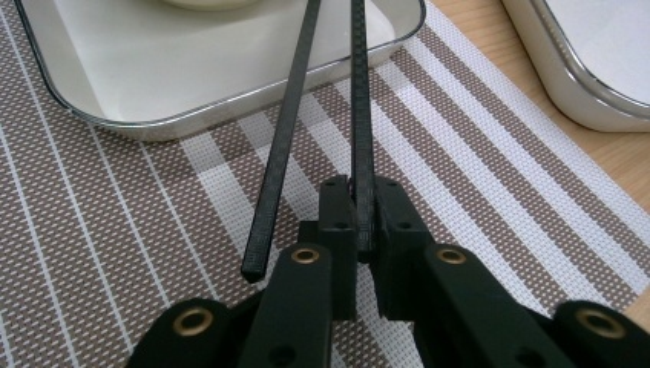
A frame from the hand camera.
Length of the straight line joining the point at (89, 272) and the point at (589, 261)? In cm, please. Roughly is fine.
17 centimetres
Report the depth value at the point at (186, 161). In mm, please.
120 millimetres
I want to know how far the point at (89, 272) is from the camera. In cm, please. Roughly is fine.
10 centimetres
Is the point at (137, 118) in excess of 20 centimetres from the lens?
no
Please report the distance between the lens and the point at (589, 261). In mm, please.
123 millimetres
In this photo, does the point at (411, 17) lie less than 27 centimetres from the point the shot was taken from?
yes
